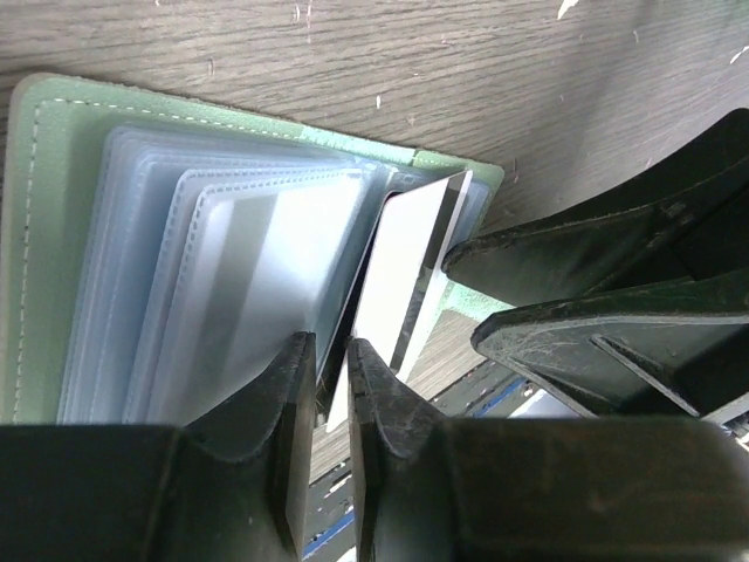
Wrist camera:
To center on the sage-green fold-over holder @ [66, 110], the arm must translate left.
